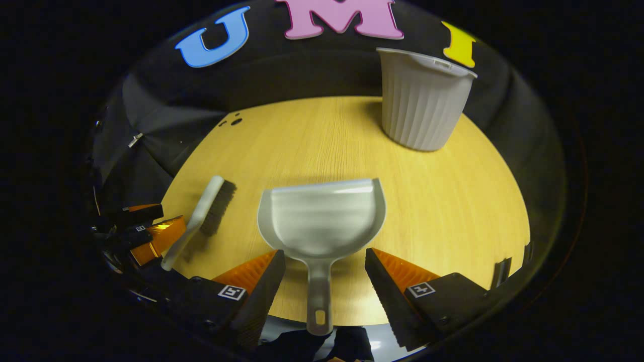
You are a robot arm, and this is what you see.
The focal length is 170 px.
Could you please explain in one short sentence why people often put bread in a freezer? Freezing bread slows spoilage, so it keeps for longer.
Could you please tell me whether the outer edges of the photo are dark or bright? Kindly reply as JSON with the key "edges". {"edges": "dark"}
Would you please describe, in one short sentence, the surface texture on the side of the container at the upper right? It has vertical ridges running down its side.
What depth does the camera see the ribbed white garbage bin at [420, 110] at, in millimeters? 222 millimetres
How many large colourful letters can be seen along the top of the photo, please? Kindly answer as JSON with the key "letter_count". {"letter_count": 3}
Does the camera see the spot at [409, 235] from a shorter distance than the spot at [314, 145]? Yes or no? yes
